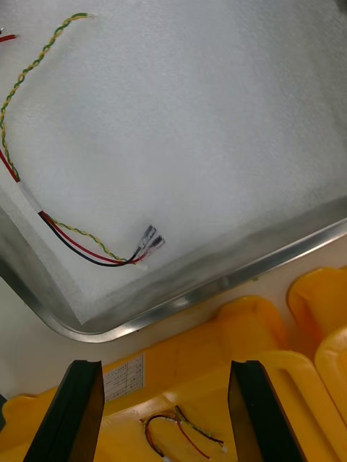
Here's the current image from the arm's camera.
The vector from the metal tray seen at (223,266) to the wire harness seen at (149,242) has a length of 0.055 m.
